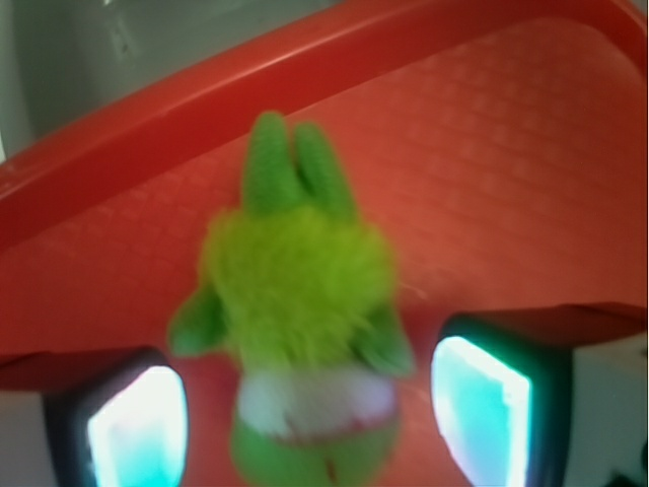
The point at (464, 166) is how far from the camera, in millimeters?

About 95 mm from the camera.

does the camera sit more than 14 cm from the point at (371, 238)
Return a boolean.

false

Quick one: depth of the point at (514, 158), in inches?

About 3.7 in from the camera.

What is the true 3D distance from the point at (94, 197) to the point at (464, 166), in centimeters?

Estimated: 10.7 cm.

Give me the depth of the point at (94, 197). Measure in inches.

Close to 3.7 in.

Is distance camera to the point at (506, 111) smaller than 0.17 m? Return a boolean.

true

